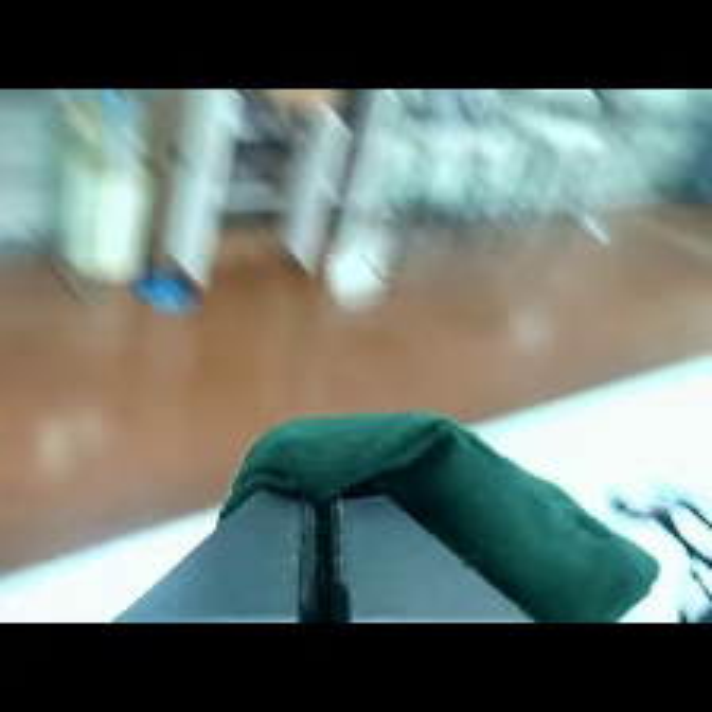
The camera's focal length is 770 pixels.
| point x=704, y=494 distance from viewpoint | 1252 millimetres |
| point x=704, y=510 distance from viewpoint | 1153 millimetres |
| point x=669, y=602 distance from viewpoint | 980 millimetres |
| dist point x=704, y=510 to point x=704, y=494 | 110 millimetres |
